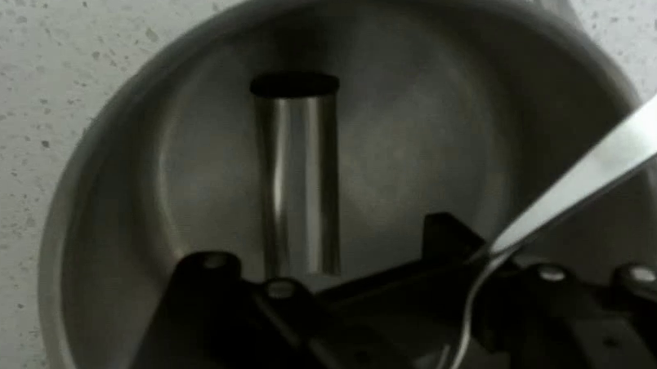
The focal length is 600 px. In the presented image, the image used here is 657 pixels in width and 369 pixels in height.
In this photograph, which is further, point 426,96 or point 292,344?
point 426,96

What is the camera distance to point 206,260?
0.13 m

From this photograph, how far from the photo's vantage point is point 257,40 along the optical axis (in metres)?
0.21

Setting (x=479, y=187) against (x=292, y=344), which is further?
(x=479, y=187)

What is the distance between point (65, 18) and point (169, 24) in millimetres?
37

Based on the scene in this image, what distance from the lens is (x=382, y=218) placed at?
0.819 feet

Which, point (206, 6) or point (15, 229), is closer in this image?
point (206, 6)

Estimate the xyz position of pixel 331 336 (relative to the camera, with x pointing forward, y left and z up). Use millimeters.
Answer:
(99, 0, -25)

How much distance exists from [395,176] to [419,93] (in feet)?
0.12

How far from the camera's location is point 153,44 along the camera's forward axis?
0.23 meters

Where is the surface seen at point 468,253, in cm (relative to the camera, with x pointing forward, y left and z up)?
(15.0, -3.5, -1.7)

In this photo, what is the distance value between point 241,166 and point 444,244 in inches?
3.91

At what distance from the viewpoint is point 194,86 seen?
219 millimetres

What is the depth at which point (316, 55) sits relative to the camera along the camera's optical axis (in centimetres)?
22.1

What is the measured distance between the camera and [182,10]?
226mm

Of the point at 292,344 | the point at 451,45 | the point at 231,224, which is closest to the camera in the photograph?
the point at 292,344

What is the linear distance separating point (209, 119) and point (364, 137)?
0.198ft

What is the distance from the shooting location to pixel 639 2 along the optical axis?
0.25 metres

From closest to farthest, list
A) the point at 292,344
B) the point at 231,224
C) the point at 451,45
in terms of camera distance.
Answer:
the point at 292,344
the point at 451,45
the point at 231,224

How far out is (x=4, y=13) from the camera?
0.719 ft

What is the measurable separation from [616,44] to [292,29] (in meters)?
0.14

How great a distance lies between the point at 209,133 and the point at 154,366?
14.0 centimetres

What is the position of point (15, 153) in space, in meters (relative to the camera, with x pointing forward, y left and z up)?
(0.238, 0.124, 0.012)
